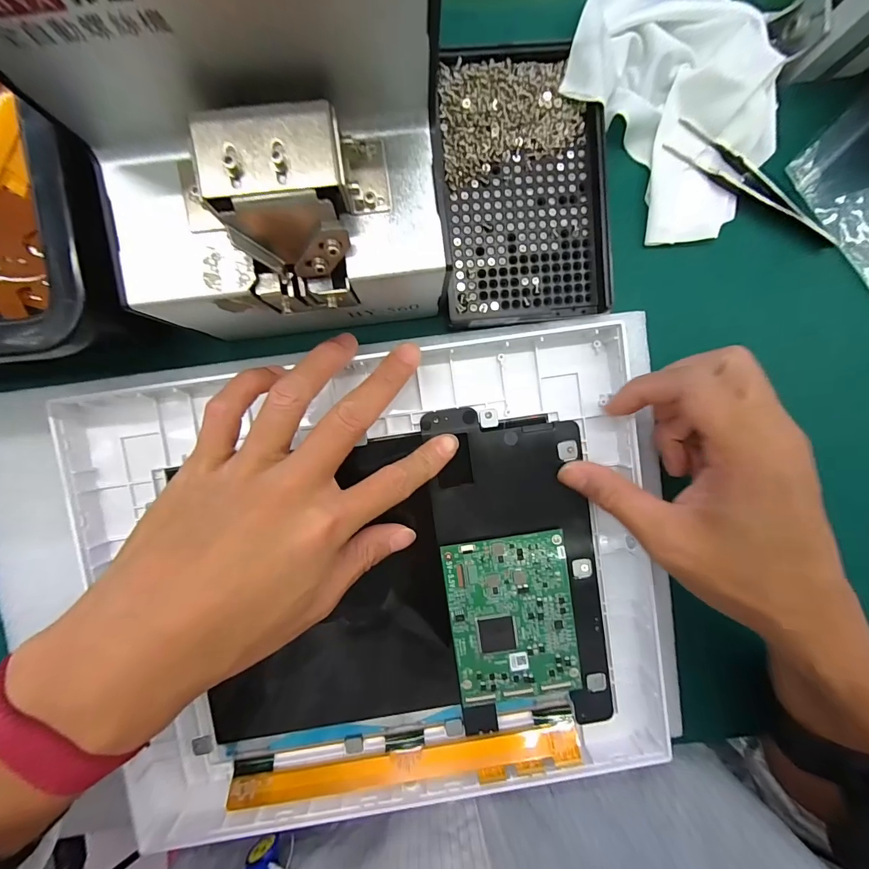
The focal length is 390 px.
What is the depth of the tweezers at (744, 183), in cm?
22.1
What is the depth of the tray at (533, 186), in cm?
20.9
